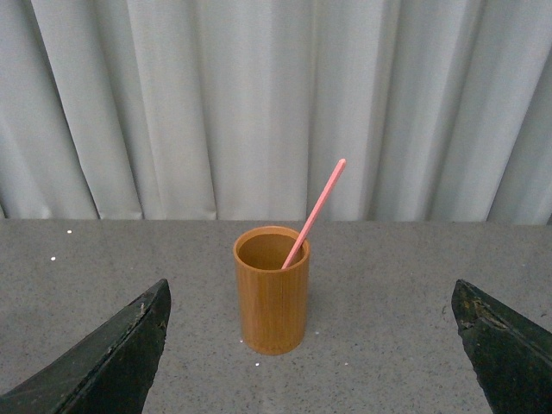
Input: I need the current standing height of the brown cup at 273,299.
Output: 12.8 centimetres
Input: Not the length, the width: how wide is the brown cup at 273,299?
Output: 7.4 centimetres
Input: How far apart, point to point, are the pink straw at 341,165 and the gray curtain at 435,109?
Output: 30.2 centimetres
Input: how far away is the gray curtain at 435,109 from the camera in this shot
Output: 55.7 centimetres
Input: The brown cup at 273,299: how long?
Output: 15.0 centimetres
